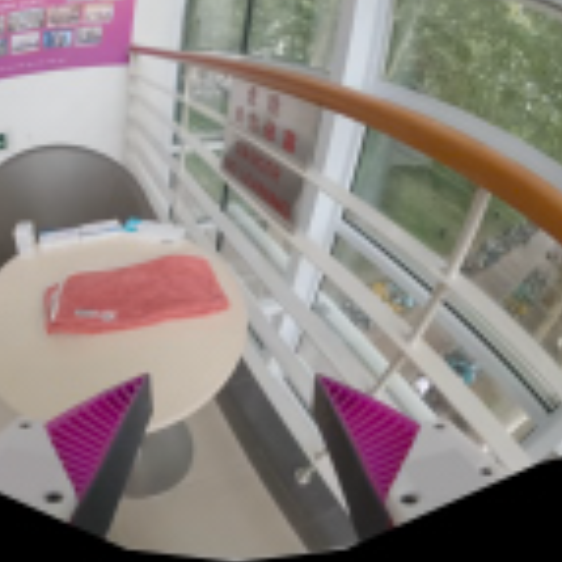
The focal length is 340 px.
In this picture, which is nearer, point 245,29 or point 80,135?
point 80,135

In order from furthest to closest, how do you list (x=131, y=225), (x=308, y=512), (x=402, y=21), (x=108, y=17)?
(x=108, y=17)
(x=402, y=21)
(x=308, y=512)
(x=131, y=225)

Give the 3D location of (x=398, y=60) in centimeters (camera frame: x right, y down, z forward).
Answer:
(62.1, -104.9, 136.3)

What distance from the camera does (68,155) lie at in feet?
3.867

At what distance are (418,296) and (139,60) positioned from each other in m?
2.333

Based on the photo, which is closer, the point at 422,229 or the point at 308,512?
the point at 308,512

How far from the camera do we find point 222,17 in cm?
214.2

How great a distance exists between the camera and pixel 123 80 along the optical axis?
196.2 centimetres

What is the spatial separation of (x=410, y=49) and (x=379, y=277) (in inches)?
50.20

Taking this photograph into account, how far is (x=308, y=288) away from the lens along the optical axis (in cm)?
236.4

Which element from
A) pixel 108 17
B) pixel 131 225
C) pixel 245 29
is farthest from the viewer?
pixel 245 29

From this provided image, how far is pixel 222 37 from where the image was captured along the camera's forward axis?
225.8 cm

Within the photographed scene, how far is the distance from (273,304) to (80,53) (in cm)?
221.9

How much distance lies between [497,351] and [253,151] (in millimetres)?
1428

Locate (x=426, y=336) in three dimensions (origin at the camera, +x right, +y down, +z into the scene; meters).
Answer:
(0.783, 0.303, 1.713)

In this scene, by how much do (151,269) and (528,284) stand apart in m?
1.465

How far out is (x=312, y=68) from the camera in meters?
1.982

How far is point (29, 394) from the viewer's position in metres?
0.431

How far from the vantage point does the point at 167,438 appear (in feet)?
3.628

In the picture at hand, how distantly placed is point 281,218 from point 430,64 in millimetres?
1157

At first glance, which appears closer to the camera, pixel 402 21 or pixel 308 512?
pixel 308 512

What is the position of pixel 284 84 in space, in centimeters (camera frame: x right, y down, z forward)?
(1.9, -41.9, 65.6)

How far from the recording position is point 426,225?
66.63 inches
